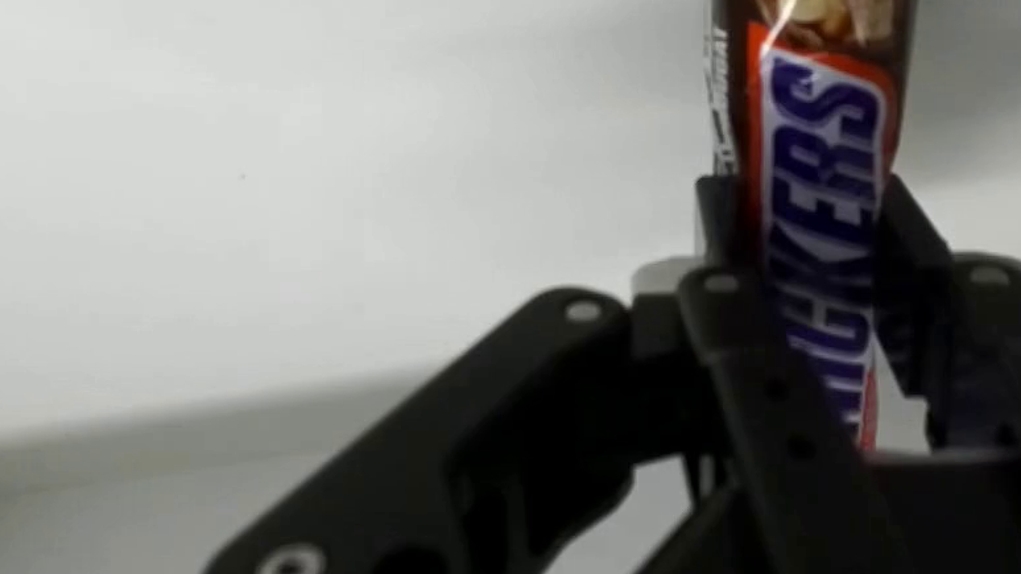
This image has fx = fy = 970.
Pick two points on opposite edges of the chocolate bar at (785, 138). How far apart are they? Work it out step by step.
True span ≈ 2.9 cm
Edges: (714, 133), (896, 147)
Span in the image = √((896 − 714)² + (147 − 133)²) = 183 px
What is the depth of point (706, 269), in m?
0.131
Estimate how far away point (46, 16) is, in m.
0.184
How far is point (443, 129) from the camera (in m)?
0.225
